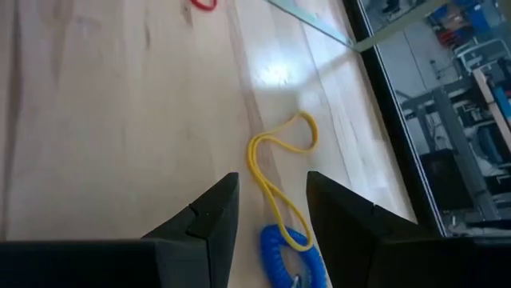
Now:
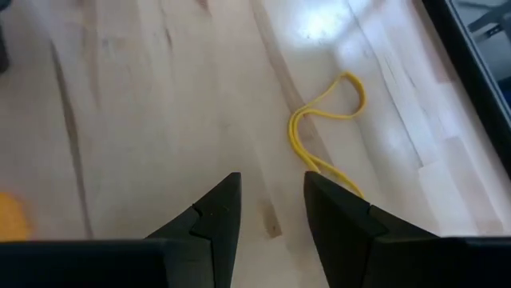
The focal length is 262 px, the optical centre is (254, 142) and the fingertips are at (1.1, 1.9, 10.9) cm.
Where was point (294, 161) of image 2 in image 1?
[249, 182]
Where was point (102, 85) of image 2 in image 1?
[66, 60]
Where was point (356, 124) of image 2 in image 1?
[307, 159]
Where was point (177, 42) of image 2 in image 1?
[156, 43]
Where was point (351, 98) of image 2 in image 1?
[305, 135]
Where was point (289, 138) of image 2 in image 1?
[247, 159]
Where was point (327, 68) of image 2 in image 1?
[289, 104]
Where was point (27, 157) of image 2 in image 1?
out of view
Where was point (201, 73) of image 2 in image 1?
[174, 78]
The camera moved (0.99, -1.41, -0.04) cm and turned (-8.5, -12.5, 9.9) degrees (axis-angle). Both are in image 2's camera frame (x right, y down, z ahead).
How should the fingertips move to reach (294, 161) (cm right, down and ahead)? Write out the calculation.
Match in image 1: (249, 182)
Lens distortion: small
With the camera's turn undone = (249, 182) rotated by (8.5, 12.5, -9.9) degrees = (310, 139)
Disparity in y = 139 - 161 = -22 px
Pixels from centre = 139 - 142 = -3 px
Depth = (focal length × move down - pixels from centre × move ahead) / disparity = (262 × (-1.41) - (-3) × (-0.04)) / (-22) = (-369.42 - 0.12) / (-22) = -369.54 / (-22) = 16.8 cm
Right of the camera = (x - centre x) × depth / focal length = (294 - 254) × 16.8 / 262 = 2.6 cm
Down from the camera = (y - centre y) × depth / focal length = (161 - 142) × 16.8 / 262 = 1.2 cm
From the fingertips = (right, down, depth) - fingertips = (2.6, 1.2, 16.8) - (1.1, 1.9, 10.9) = (1.5, -0.7, 5.9) cm
Would the fingertips close on that exact spot? no
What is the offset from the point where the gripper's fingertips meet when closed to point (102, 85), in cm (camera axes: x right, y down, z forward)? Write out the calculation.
Match in image 1: (66, 60)
Lens distortion: small
With the camera's turn undone = (66, 60) rotated by (8.5, 12.5, -9.9) degrees = (123, 56)
Disparity in y = 56 - 85 = -29 px
Pixels from centre = 56 - 142 = -86 px
Depth = (focal length × move down - pixels from centre × move ahead) / disparity = (262 × (-1.41) - (-86) × (-0.04)) / (-29) = (-369.42 - 3.44) / (-29) = -372.86 / (-29) = 12.9 cm
Right of the camera = (x - centre x) × depth / focal length = (102 - 254) × 12.9 / 262 = -7.5 cm
Down from the camera = (y - centre y) × depth / focal length = (85 - 142) × 12.9 / 262 = -2.8 cm
From the fingertips = (right, down, depth) - fingertips = (-7.5, -2.8, 12.9) - (1.1, 1.9, 10.9) = (-8.6, -4.7, 2.0) cm
Would the fingertips close on that exact spot? no
